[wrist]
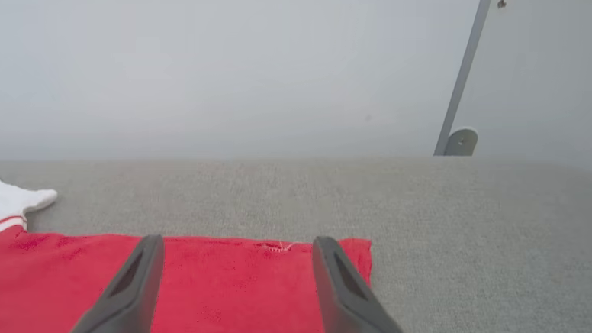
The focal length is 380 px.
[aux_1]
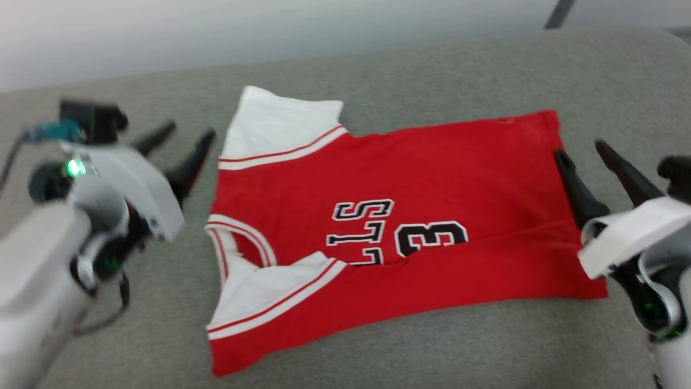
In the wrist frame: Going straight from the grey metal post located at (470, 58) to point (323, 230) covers 332 millimetres.
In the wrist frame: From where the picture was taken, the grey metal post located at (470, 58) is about 509 millimetres away.
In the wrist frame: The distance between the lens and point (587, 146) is 591 millimetres.
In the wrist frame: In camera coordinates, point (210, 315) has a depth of 239 millimetres.
